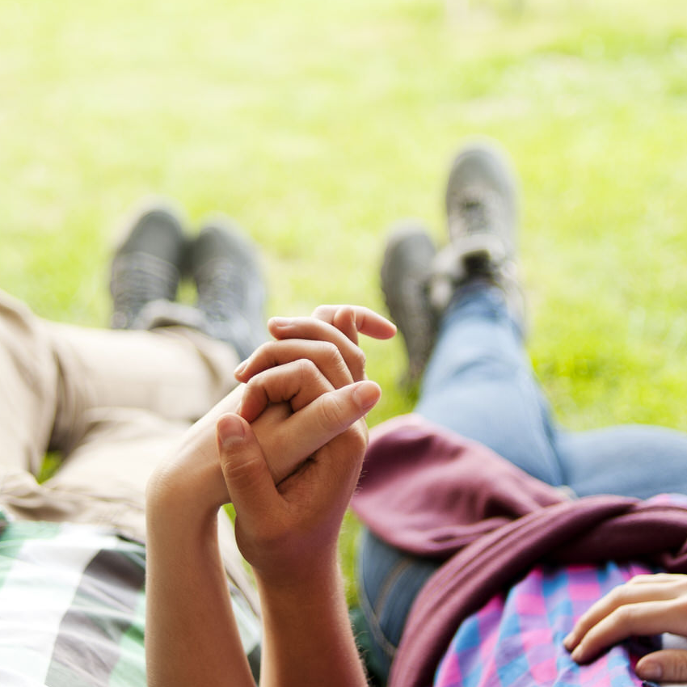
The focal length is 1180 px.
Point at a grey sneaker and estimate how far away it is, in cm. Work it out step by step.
Location: (479, 225)
Endpoints: (440, 311), (484, 141)
Size in pixels = sqrt((484 - 440)^2 + (311 - 141)^2) = 176 px
True size: about 24.5 cm
Distance = focal length * true size / size in pixels = 1180 * 24.5 / 176 = 164.3 cm
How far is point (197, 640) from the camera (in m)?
0.758
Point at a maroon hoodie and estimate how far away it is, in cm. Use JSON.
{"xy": [560, 526], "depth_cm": 92.8}
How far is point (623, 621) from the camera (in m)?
0.800
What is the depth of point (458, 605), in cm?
93.7
